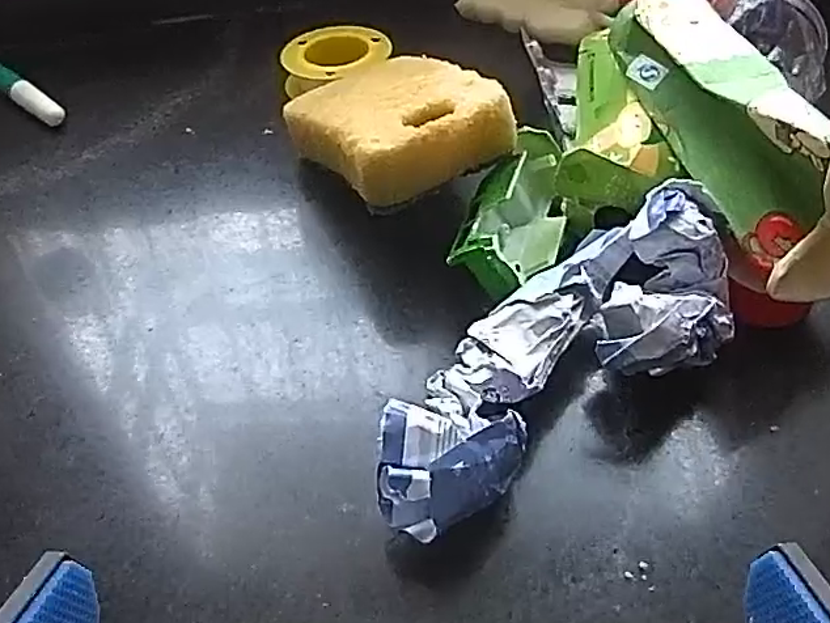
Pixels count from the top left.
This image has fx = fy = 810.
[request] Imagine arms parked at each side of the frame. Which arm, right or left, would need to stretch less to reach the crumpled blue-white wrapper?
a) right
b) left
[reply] a
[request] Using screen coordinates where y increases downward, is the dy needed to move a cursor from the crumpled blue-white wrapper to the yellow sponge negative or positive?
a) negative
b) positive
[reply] a
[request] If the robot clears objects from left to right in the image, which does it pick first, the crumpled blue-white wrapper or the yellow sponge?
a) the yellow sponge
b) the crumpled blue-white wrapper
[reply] a
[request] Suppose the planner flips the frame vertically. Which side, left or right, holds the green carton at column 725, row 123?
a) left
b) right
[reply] b
